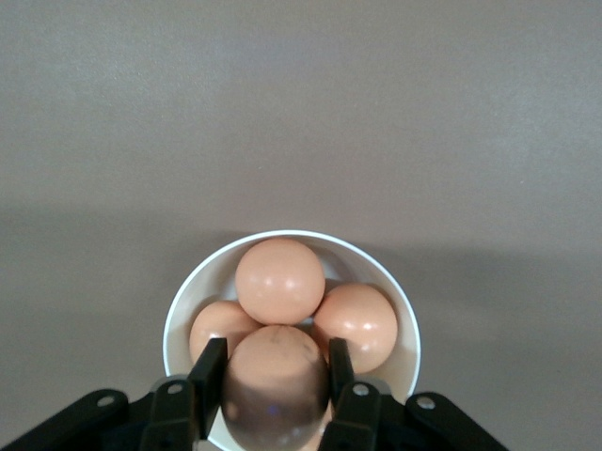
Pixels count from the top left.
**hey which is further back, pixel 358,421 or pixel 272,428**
pixel 272,428

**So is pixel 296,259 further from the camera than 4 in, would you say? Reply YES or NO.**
YES

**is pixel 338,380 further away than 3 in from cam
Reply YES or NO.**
YES

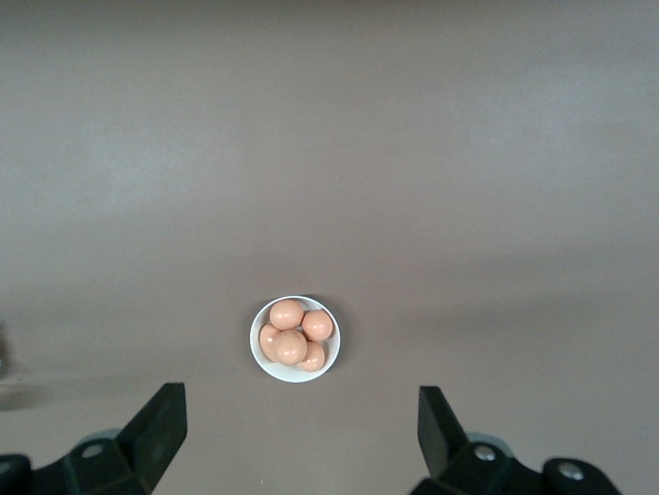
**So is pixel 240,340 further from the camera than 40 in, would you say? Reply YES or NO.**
NO

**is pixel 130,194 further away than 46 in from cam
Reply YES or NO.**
NO

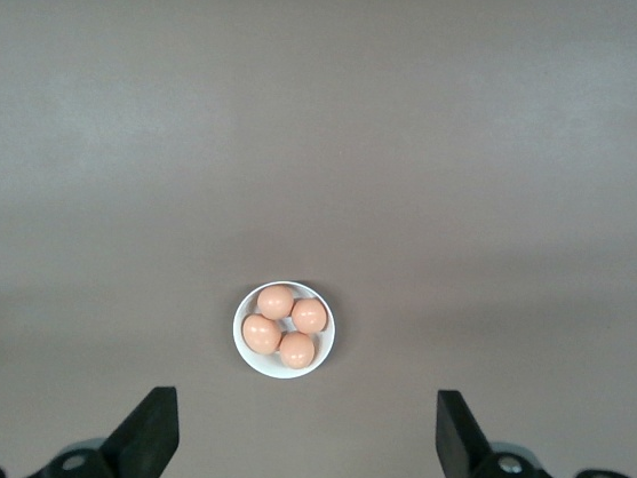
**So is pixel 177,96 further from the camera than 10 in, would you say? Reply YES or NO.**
YES

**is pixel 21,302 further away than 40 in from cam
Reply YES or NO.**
NO

